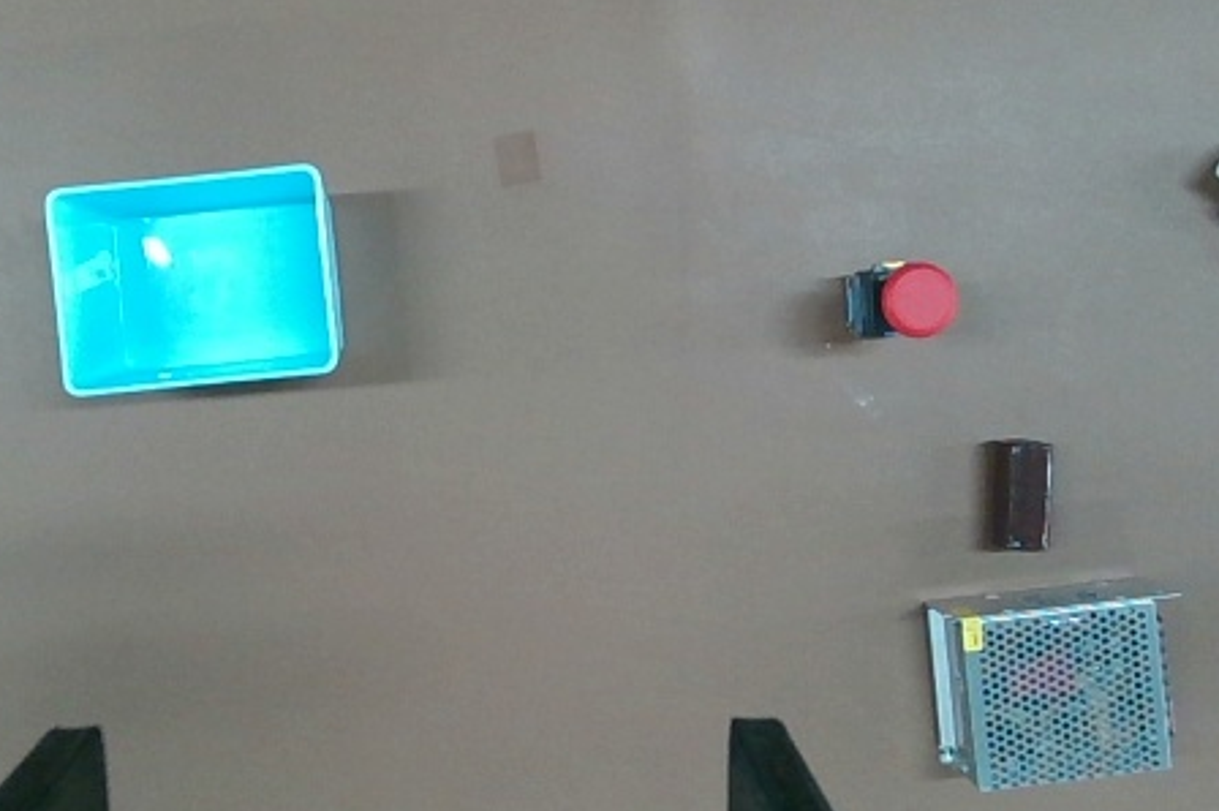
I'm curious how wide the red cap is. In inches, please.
A gripper closing on the red cap needs an opening of about 1.5 in.
